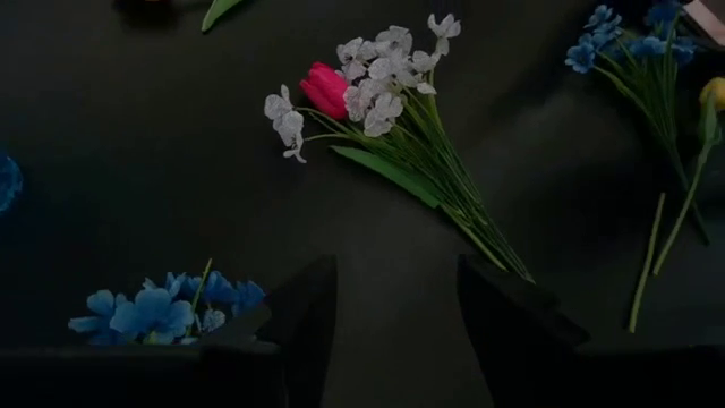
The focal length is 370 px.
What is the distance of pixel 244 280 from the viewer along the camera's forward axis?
0.834 ft

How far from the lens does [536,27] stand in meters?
0.449

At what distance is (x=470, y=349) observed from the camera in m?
0.291

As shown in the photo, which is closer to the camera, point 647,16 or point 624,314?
point 624,314

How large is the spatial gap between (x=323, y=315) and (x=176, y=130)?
24.3 centimetres

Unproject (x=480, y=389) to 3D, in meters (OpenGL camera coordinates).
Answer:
(0.090, -0.141, -0.283)

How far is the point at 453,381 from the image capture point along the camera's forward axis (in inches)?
10.95

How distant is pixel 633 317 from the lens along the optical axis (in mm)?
349

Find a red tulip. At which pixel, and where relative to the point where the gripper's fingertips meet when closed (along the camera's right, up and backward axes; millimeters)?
(325, 90), offset (-41, 113, -184)

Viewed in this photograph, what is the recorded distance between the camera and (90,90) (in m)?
0.263

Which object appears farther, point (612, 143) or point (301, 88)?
point (612, 143)

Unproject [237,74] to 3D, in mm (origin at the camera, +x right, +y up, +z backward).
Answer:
(-106, 111, -304)

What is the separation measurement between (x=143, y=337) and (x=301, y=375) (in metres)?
0.171

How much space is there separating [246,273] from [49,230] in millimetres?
123

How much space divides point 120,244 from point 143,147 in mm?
71

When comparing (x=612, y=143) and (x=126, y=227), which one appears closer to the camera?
(x=126, y=227)

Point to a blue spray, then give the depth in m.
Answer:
[159, 312], 0.198 m

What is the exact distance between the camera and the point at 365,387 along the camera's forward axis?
257mm

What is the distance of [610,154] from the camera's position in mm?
418
